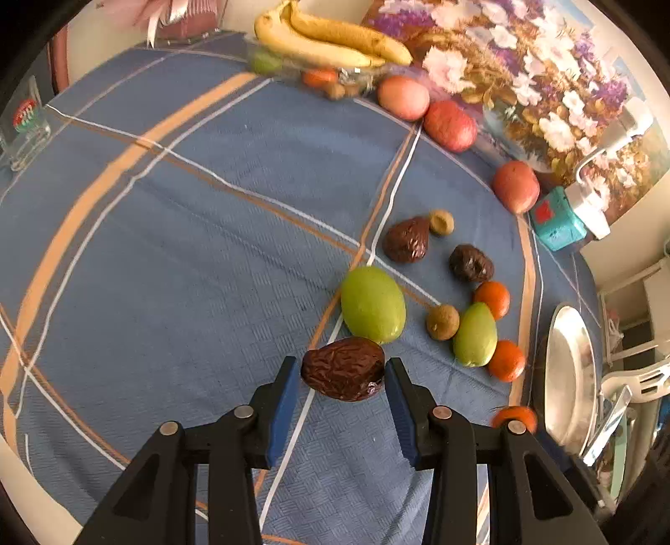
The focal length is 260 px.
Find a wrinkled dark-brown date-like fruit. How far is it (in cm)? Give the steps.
Location: (342, 369)
Edge pixels: (338, 400), (347, 337)
Apparent span = sqrt((347 - 338)^2 + (400 - 337)^2) = 64 px
Physical span: about 3.1 cm
Distance = focal length * physical span / apparent span = 260 * 3.1 / 64 = 12.6 cm
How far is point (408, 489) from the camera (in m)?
0.137
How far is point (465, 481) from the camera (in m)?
0.044
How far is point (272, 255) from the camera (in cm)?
16.1
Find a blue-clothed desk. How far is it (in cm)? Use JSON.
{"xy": [209, 251], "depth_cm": 14.7}
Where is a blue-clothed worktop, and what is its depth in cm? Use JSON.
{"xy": [176, 234], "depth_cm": 14.2}
